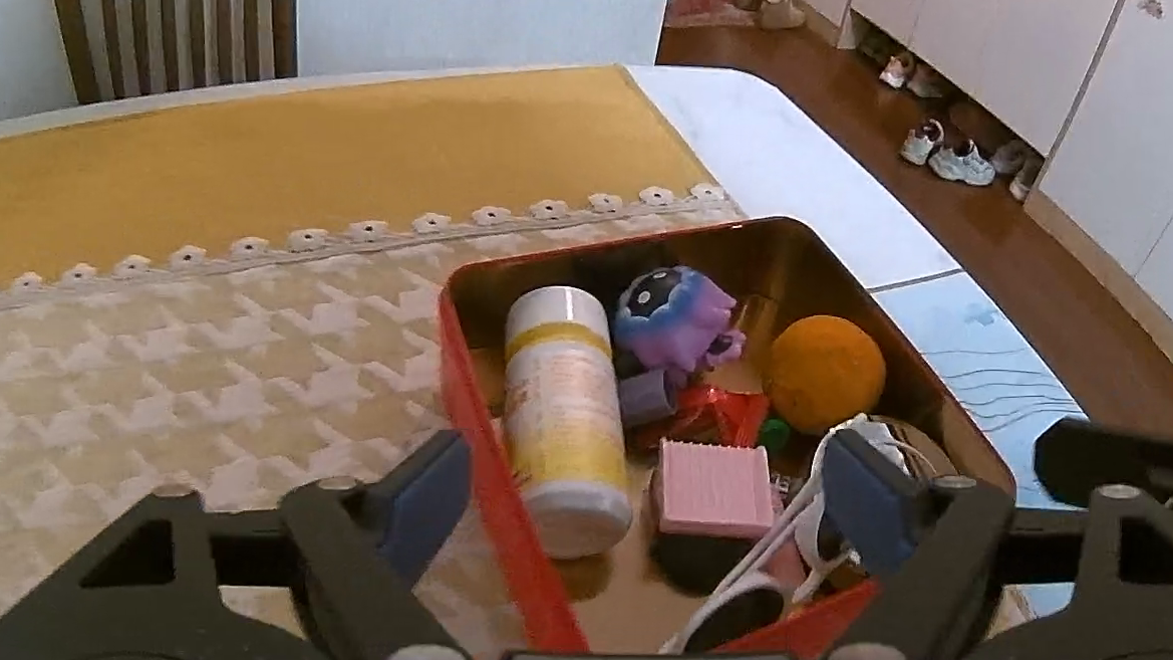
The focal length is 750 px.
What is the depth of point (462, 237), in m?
0.404
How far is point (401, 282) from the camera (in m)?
0.372
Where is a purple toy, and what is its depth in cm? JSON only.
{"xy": [673, 315], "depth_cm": 31.5}
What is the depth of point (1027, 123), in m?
1.948
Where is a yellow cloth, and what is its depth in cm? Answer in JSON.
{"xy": [255, 168], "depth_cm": 41.6}
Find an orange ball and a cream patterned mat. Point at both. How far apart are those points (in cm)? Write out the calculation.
Orange ball: at (829, 374), depth ≈ 30.5 cm
Cream patterned mat: at (104, 389), depth ≈ 28.1 cm
Gap in the image plane ≈ 33.0 cm
Depth gap = 30.5 - 28.1 = 2.4 cm
Total distance = sqrt(gap in the image plane^2 + depth gap^2) = sqrt(33.0^2 + 2.4^2) = 33.1 cm
